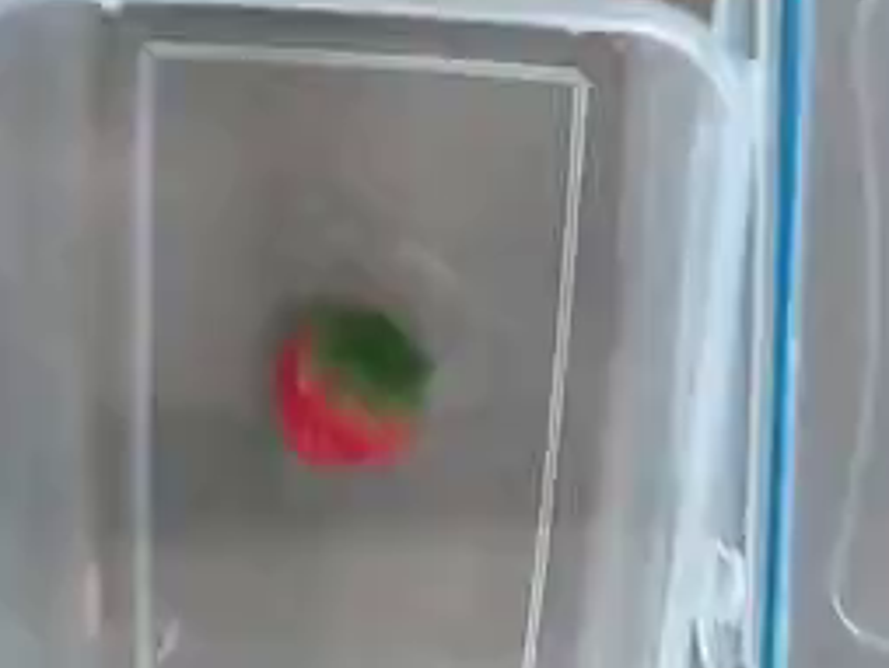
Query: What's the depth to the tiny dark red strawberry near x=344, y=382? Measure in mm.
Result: about 279 millimetres
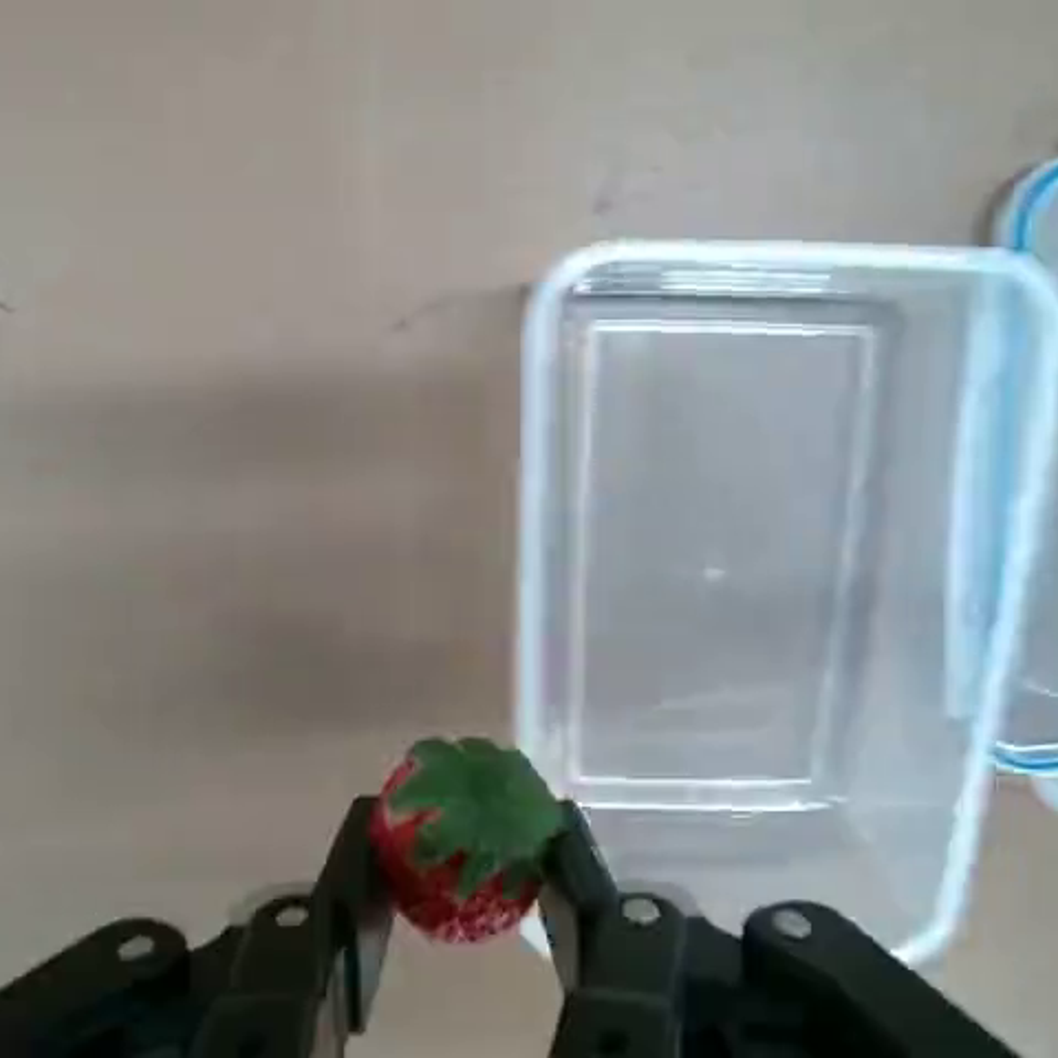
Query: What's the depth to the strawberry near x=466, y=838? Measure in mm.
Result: about 132 millimetres
